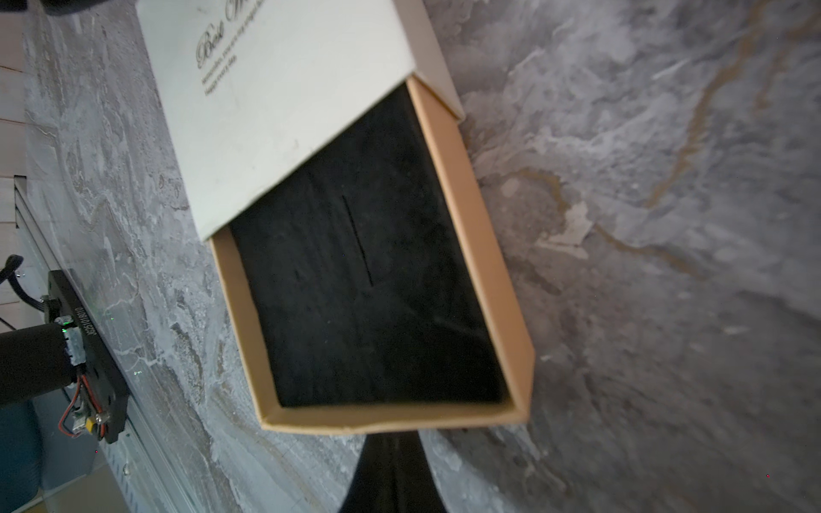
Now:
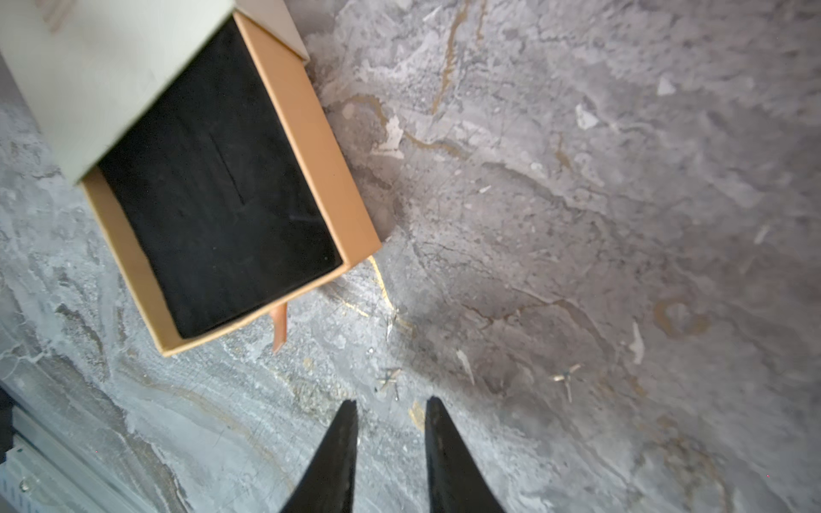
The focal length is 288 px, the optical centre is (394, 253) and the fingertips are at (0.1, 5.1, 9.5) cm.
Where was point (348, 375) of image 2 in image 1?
[459, 505]
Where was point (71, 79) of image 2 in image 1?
[216, 139]
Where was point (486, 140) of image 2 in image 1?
[751, 258]
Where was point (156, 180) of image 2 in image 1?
[276, 235]
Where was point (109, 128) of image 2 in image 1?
[243, 193]
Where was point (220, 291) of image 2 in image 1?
[329, 371]
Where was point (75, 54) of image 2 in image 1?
[224, 116]
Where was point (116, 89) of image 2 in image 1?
[256, 155]
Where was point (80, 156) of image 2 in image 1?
[212, 215]
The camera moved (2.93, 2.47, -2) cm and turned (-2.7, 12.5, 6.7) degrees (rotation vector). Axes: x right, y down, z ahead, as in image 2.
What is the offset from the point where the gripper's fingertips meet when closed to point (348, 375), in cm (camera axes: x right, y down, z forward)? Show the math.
Same point in image 1: (459, 505)
Lens distortion: small
Without the rotation = (459, 505) rotated by (2.7, -12.5, -6.7) degrees = (420, 469)
Disparity in y = 469 - 375 = 94 px
Pixels from centre = 469 - 253 = 216 px
Depth = (focal length × move down - pixels from centre × move ahead) / disparity = (288 × 2.47 - 216 × (-2)) / 94 = (711.36 - (-432)) / 94 = 1143.36 / 94 = 12.2 cm
Right of the camera ≈ -1.9 cm
Down from the camera ≈ 4.8 cm
From the fingertips = (right, down, depth) - fingertips = (-1.9, 4.8, 12.2) - (0.1, 5.1, 9.5) = (-2.0, -0.3, 2.7) cm
Between the fingers? no
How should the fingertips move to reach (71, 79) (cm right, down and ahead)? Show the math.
Same point in image 1: (216, 139)
Lens distortion: small
Without the rotation = (216, 139) rotated by (2.7, -12.5, -6.7) degrees = (91, 129)
Disparity in y = 129 - 79 = 50 px
Pixels from centre = 129 - 253 = -124 px
Depth = (focal length × move down - pixels from centre × move ahead) / disparity = (288 × 2.47 - (-124) × (-2)) / 50 = (711.36 - 248) / 50 = 463.36 / 50 = 9.3 cm
Right of the camera ≈ -10.5 cm
Down from the camera ≈ -5.3 cm
From the fingertips = (right, down, depth) - fingertips = (-10.5, -5.3, 9.3) - (0.1, 5.1, 9.5) = (-10.6, -10.4, -0.2) cm
Between the fingers? no
